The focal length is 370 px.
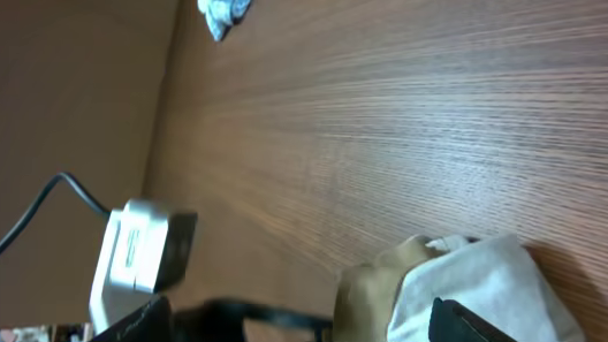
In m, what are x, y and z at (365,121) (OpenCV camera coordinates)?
(0.047, -0.037, 0.284)

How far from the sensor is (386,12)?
0.283m

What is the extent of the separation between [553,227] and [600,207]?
21 millimetres

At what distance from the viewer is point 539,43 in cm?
18.7

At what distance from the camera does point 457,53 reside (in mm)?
226

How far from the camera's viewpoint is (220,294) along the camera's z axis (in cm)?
44.0

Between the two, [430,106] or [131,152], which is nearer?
[430,106]

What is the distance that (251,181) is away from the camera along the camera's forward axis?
0.419m

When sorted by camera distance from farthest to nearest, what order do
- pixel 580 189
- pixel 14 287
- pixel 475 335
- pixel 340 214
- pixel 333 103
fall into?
pixel 14 287, pixel 333 103, pixel 340 214, pixel 580 189, pixel 475 335

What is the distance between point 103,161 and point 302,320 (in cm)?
71.2

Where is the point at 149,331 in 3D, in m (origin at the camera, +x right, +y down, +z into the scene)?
(-0.033, 0.034, 0.079)

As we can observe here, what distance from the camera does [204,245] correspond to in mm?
500

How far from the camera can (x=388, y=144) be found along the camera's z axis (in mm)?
260

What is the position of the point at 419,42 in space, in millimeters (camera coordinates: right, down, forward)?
(78, -87, 252)

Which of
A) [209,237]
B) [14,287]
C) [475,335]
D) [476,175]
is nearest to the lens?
[475,335]

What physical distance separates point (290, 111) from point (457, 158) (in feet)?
0.644

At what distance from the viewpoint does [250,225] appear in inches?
16.02

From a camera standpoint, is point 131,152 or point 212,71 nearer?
point 212,71

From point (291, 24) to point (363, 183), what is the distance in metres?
0.213

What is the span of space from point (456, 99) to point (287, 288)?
21.3 centimetres

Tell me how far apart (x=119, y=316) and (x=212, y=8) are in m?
0.461

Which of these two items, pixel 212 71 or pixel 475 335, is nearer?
pixel 475 335

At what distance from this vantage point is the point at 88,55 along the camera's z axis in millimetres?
736
